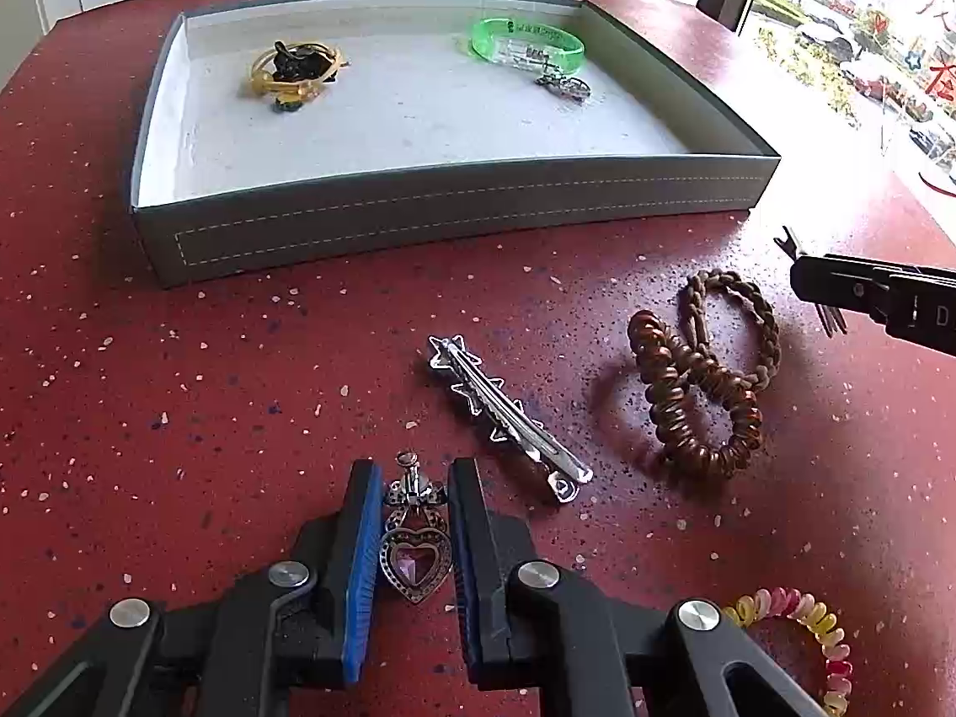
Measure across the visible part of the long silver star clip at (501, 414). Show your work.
Physical size ≈ 6.4 cm
Endpoints: (428, 339), (577, 492)
Size in pixels = √((577 − 428)² + (492 − 339)²) = 214 px
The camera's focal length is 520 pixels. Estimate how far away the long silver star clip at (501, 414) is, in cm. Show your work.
Depth = focal length × physical size / size in pixels = 520 × 6.4 / 214 = 15.6 cm
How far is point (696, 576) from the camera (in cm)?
12.5
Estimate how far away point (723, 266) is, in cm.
20.4
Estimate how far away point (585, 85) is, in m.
0.27
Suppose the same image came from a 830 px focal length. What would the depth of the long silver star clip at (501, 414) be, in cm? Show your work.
Depth = focal length × physical size / size in pixels = 830 × 6.4 / 214 = 24.8 cm
